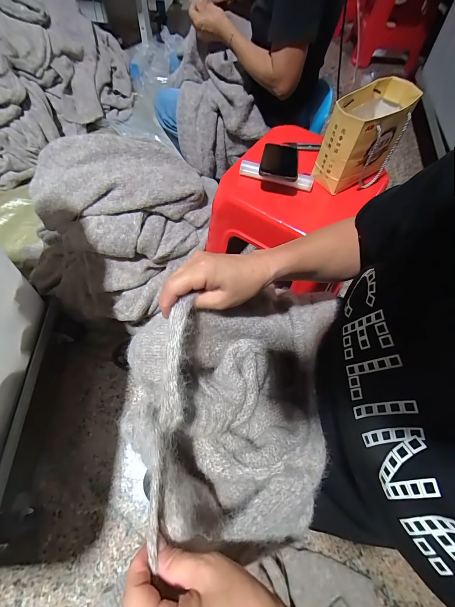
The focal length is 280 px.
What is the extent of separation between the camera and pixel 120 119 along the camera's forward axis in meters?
1.442

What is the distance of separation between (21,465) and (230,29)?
1.285 m

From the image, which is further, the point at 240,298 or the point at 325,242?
the point at 325,242

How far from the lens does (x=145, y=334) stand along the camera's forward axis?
49.9 centimetres

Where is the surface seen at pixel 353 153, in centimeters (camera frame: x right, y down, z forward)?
(22.7, -26.9, 49.8)

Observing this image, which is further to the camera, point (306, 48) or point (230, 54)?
point (230, 54)

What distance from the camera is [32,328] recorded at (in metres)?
0.724

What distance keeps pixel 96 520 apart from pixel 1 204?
1225 millimetres

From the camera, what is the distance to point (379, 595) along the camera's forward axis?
2.223 ft

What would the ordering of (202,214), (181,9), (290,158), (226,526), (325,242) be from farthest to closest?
(181,9) → (202,214) → (290,158) → (325,242) → (226,526)

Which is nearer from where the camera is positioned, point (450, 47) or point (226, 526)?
point (226, 526)

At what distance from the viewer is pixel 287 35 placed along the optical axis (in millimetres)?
666

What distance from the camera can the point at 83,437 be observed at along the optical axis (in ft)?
2.677

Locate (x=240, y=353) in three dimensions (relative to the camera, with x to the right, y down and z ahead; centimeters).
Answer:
(1.7, 6.4, 35.7)

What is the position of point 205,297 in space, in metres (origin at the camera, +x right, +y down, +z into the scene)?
(-0.023, -0.007, 0.291)

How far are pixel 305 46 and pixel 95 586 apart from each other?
1.402m

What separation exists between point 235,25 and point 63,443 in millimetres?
1286

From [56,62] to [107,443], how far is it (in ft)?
5.270

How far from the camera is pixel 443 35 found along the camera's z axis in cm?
124.0

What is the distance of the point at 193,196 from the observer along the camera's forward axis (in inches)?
28.39

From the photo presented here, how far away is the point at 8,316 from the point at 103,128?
3.958 feet

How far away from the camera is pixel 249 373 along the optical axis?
0.353 meters

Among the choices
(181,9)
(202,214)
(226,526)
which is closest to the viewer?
(226,526)
